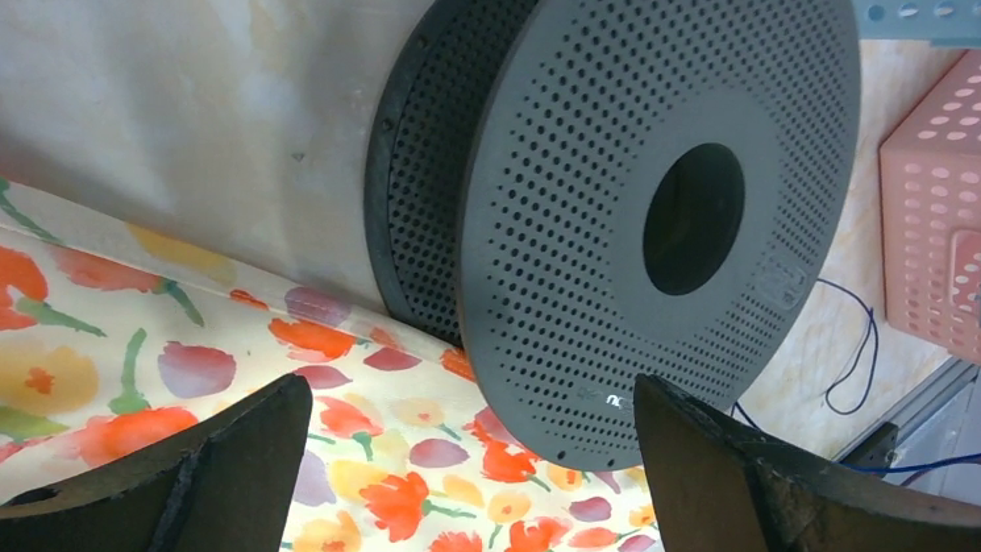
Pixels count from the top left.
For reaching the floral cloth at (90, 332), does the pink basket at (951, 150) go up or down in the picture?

down

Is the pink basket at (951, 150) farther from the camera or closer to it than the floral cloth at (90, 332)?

farther

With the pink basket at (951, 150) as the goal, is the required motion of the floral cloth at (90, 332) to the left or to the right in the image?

right

